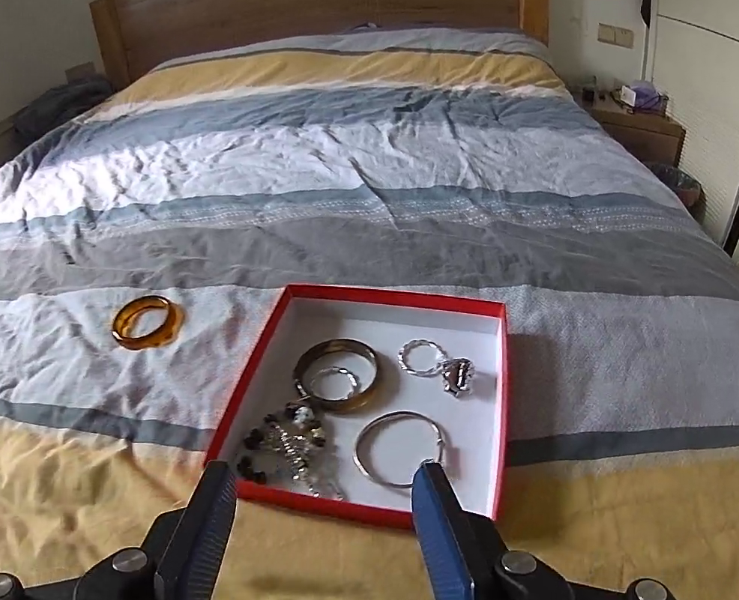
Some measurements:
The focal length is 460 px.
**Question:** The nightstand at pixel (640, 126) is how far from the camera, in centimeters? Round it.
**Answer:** 141 centimeters

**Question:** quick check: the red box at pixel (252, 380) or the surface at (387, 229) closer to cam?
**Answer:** The red box at pixel (252, 380)

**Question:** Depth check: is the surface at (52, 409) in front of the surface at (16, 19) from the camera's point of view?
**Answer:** Yes

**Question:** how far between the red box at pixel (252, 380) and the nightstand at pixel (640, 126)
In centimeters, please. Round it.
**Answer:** 168 centimeters

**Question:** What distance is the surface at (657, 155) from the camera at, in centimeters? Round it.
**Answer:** 145 centimeters

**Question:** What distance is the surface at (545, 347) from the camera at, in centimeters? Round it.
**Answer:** 40 centimeters

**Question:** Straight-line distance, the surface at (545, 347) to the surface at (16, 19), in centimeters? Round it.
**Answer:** 242 centimeters

